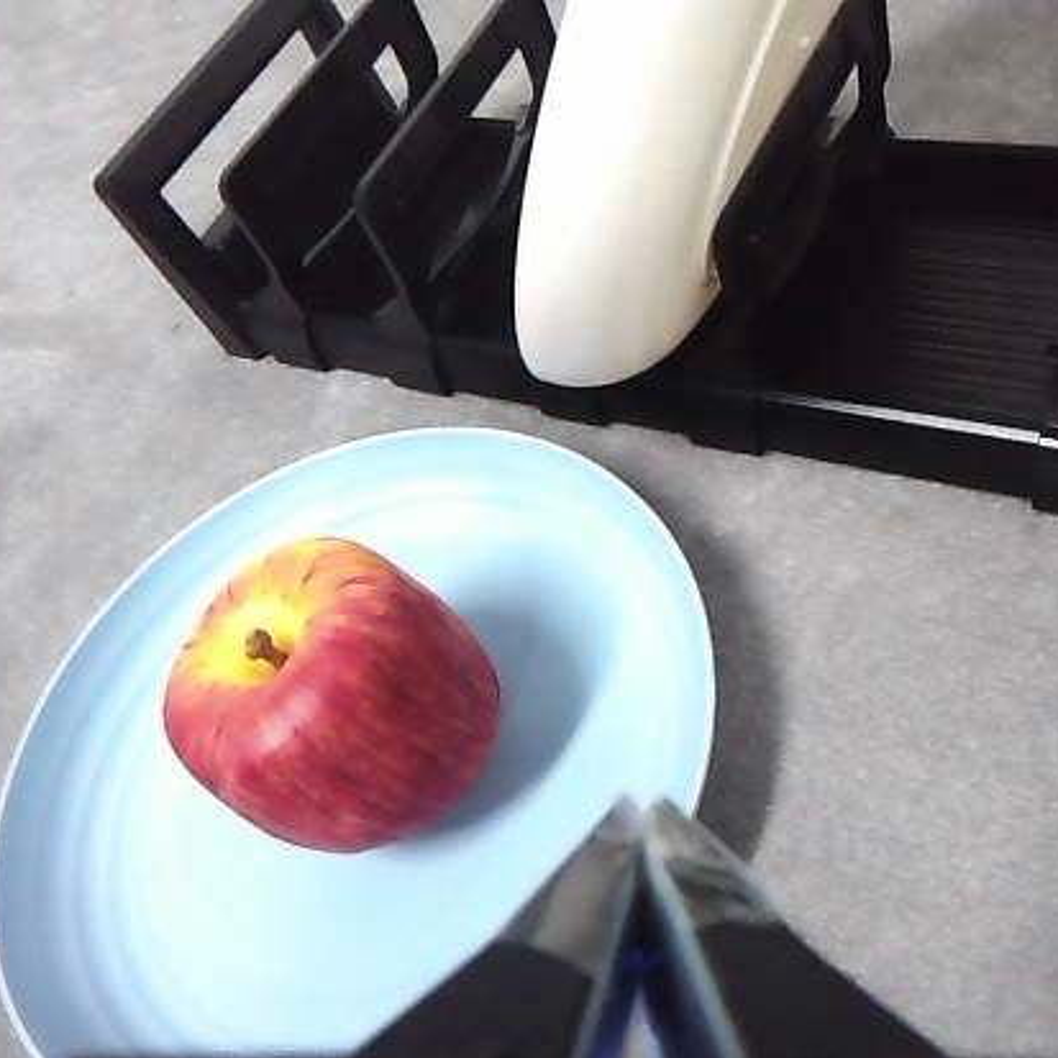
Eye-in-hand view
Input: How wide does the apple measure, in inches? Round it. Leave out the unit.
Output: 3
Input: How far do you reckon the apple located at (329, 705) is from the blue plate located at (157, 928), in inches? Round it. Leave out the unit.
Output: 4
Input: Tell which is farther away: the apple or the blue plate.
Output: blue plate
